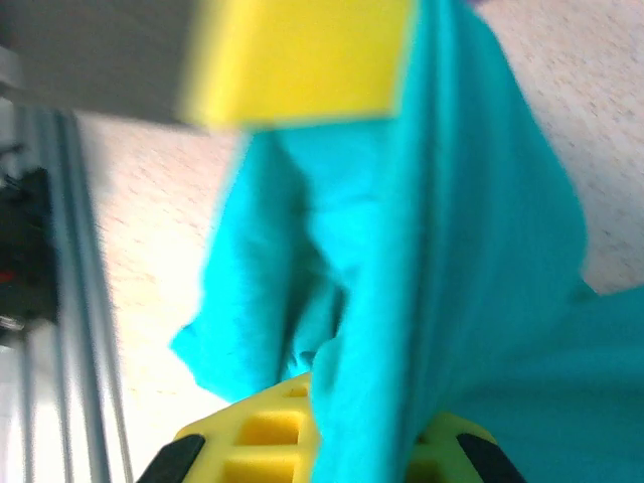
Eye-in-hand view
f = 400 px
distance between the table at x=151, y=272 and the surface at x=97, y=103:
297 millimeters
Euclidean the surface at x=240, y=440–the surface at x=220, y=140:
364 millimeters
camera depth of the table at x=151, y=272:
332 millimeters
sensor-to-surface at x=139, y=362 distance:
293 millimeters
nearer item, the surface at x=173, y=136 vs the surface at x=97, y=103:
The surface at x=97, y=103
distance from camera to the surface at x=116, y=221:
370 millimeters
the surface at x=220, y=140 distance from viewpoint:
391 millimeters
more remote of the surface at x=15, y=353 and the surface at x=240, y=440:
The surface at x=15, y=353
